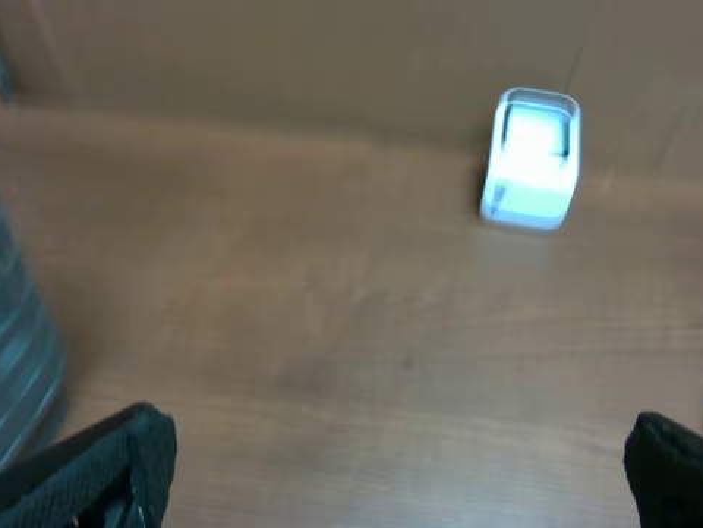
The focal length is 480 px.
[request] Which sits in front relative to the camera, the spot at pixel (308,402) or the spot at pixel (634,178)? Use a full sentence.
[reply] Weighing the spot at pixel (308,402) against the spot at pixel (634,178) for camera distance, the nearer is the spot at pixel (308,402).
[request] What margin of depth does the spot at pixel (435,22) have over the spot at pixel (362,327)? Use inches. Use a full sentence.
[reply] Taking the spot at pixel (362,327) as the reference, the spot at pixel (435,22) is farther away by 4.7 inches.
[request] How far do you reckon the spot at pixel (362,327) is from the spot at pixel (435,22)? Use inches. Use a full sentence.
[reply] The spot at pixel (362,327) and the spot at pixel (435,22) sit about 13.9 inches from each other.
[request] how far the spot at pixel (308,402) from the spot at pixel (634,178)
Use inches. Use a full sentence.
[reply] The distance of the spot at pixel (308,402) from the spot at pixel (634,178) is about 19.5 inches.
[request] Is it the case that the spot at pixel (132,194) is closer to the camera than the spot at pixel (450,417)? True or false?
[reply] False
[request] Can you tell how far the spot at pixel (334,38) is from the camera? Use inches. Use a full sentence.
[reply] Looking through the camera, the spot at pixel (334,38) is about 22.1 inches away.
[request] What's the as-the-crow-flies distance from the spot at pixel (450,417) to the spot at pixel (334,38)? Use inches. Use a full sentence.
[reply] The estimated distance from the spot at pixel (334,38) to the spot at pixel (450,417) is 17.5 inches.
